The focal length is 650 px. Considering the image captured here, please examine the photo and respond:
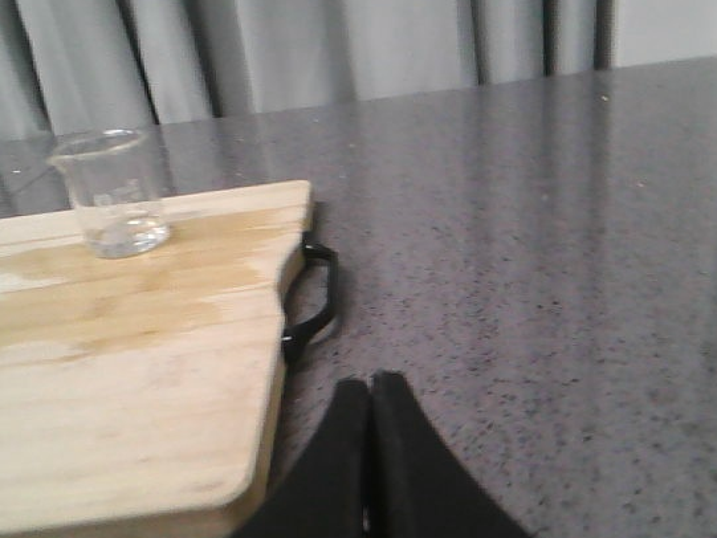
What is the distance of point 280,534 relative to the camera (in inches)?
2.75

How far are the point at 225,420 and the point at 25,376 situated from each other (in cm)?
9.8

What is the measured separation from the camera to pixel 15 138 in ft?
2.484

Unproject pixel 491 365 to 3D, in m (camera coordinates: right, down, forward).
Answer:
(0.052, 0.038, 0.256)

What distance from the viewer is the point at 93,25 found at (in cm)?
69.1

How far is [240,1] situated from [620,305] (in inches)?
21.21

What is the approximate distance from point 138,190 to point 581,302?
23.3cm

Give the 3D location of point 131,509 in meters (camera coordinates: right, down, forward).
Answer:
(-0.065, 0.069, 0.191)

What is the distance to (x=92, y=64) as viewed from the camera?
2.324ft

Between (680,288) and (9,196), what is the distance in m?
0.518

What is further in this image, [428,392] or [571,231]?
[571,231]

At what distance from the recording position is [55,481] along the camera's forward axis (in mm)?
207

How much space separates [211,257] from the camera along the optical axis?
34.5cm

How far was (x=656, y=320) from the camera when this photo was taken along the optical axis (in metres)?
0.268

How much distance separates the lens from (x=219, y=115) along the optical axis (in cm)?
75.0

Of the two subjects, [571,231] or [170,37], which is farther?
[170,37]

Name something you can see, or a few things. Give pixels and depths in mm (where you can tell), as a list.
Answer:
- black handle (314, 298): 320 mm
- beaker (113, 194)

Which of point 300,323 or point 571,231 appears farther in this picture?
point 571,231
